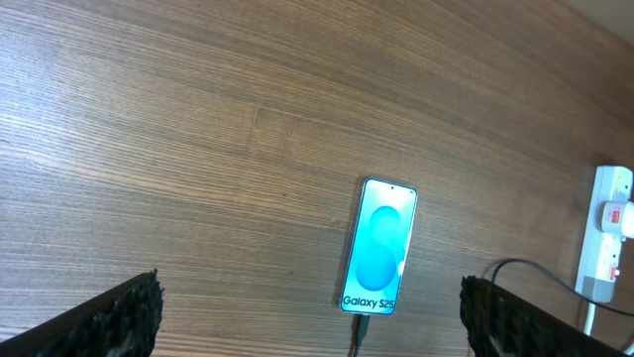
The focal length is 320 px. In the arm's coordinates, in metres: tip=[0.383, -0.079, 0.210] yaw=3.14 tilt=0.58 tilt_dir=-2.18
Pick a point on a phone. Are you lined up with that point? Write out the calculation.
Phone: pixel (381, 234)
Spot straight below the gripper: (234, 217)
Gap right in the picture: about 0.158 m
Gap up in the picture: about -0.023 m
Picture right, in the arm's axes = (cos(yaw), sin(yaw)) = (cos(3.14), sin(3.14)) = (-1.000, 0.002)
Picture up, in the arm's axes = (-sin(yaw), cos(yaw)) = (-0.002, -1.000)
Move = gap right * picture right + gap up * picture up = 0.158 * (-1.000, 0.002) + (-0.023) * (-0.002, -1.000) = (-0.158, 0.023) m
New position = tip + move = (0.383, -0.079) + (-0.158, 0.023) = (0.225, -0.056) m
Distance to move = sqrt((-0.158)^2 + 0.023^2) = 0.160 m
Lined up (within 0.02 m)? 0.160 >= 0.02, so no
